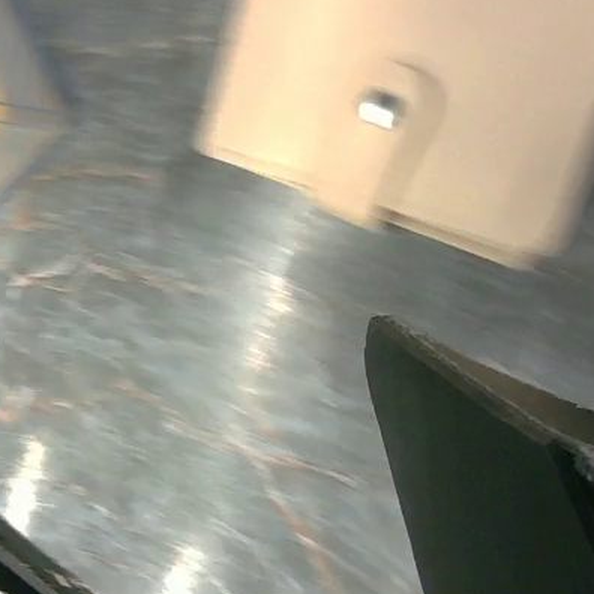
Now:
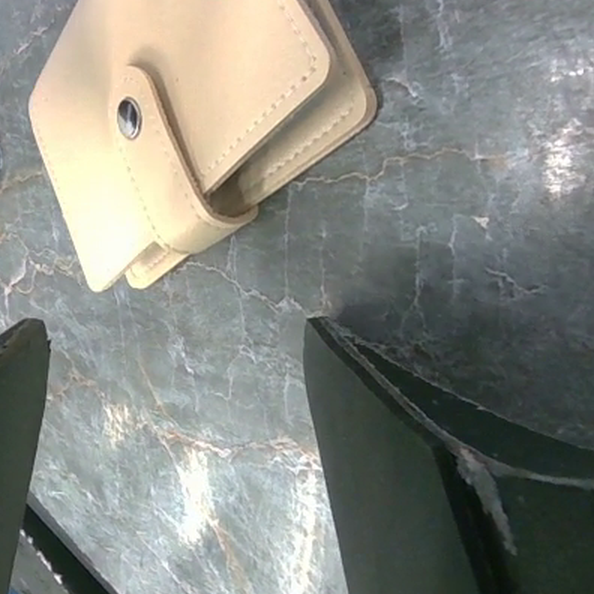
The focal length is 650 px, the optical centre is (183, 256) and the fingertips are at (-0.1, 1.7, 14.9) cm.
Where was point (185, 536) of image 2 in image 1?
[261, 552]
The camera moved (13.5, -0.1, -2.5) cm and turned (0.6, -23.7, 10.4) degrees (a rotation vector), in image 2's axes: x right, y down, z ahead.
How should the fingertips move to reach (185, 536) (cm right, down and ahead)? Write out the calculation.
Match in image 1: (261, 552)
Lens distortion: small
Corrected for the turn = (261, 552) rotated by (-0.6, 23.7, -10.4) degrees = (634, 563)
Disparity in x = 634 − 185 = 449 px
Pixels from centre = 634 − 183 = 451 px
Depth = (focal length × move right − pixels from centre × move ahead) / disparity = (650 × 13.5 − 451 × (-2.5)) / 449 = (8775 − (-1127.5)) / 449 = 9902.5 / 449 = 22.1 cm
Right of the camera = (x − centre x) × depth / focal length = (185 − 183) × 22.1 / 650 = 0.1 cm
Down from the camera = (y − centre y) × depth / focal length = (536 − 256) × 22.1 / 650 = 9.5 cm
From the fingertips = (right, down, depth) − fingertips = (0.1, 9.5, 22.1) − (-0.1, 1.7, 14.9) = (0.2, 7.8, 7.2) cm
Would the fingertips close on that exact spot? no
